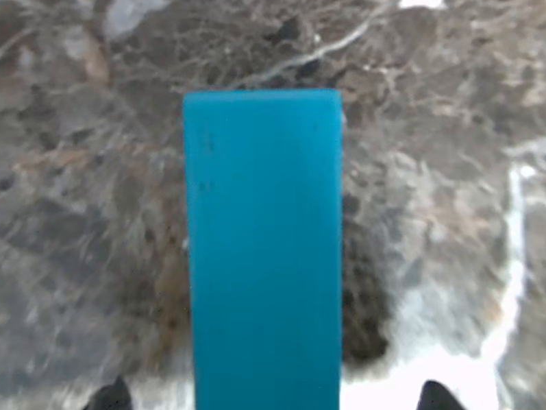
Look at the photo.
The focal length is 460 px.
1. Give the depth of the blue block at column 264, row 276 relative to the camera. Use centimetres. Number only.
8.8
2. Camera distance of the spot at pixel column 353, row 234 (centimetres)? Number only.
10.4
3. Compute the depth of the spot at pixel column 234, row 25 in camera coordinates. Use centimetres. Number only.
9.3
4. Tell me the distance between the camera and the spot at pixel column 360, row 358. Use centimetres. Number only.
11.2
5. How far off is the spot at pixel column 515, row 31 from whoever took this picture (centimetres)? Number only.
9.5
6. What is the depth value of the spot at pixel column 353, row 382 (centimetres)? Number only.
11.3
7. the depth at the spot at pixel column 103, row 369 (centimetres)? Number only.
10.9
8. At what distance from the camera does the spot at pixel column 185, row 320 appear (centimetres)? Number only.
10.7
